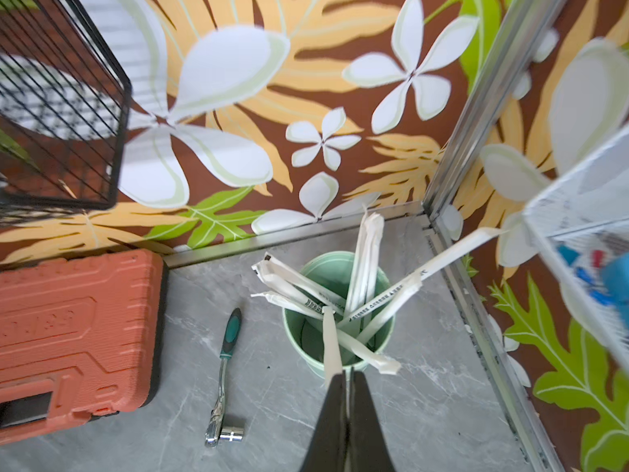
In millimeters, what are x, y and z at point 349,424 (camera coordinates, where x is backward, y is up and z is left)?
(-71, -46, -10)

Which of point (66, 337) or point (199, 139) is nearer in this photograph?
point (199, 139)

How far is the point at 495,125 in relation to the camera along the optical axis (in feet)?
1.13

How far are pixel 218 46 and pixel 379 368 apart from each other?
0.938 feet

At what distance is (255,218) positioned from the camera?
0.46 meters

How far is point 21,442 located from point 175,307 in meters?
0.20

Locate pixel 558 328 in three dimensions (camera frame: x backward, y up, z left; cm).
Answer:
(-30.0, -10.4, -29.2)

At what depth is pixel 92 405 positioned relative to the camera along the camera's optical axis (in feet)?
1.06

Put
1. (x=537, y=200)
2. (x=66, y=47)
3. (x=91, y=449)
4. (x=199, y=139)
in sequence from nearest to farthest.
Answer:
(x=537, y=200) → (x=66, y=47) → (x=199, y=139) → (x=91, y=449)

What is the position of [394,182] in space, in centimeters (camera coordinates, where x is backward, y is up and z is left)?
(-45.5, 8.5, -13.9)

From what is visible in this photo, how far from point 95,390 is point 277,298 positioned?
252mm

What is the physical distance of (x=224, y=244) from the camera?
48.5cm

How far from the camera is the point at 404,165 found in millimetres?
426

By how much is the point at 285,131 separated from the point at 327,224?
190 mm

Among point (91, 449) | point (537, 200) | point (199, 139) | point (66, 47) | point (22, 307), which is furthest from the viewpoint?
point (22, 307)

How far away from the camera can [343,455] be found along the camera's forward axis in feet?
0.21

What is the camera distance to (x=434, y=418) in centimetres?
33.7

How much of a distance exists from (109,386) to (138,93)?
294mm

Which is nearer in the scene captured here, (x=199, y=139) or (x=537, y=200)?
(x=537, y=200)

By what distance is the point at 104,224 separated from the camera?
40.7cm

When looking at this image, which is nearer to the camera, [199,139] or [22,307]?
[199,139]

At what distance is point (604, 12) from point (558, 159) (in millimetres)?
118

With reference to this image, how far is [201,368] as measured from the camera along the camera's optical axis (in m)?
0.39
